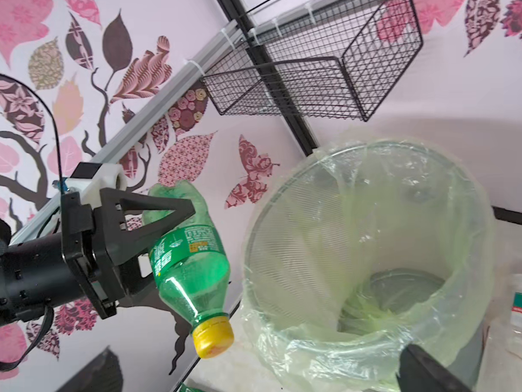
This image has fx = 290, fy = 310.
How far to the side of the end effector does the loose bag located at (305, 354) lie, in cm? 4.1 to the right
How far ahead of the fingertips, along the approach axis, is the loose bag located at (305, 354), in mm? 100
